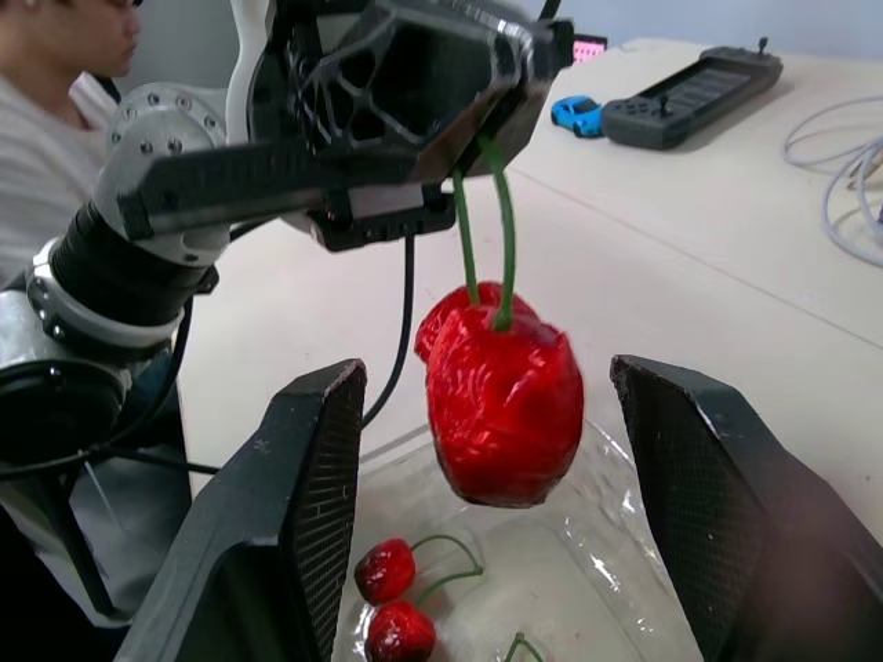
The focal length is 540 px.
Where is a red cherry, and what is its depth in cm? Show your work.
Location: (384, 573)
Opposite edges: (357, 587), (413, 559)
Span in pixels = √((413 - 357)² + (587 - 559)²) = 63 px
True span ≈ 3.0 cm
Distance = focal length · true span / span in pixels = 540 · 3.0 / 63 = 25.7 cm
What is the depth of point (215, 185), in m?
0.12
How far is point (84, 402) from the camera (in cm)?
25.2
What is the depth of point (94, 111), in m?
0.89
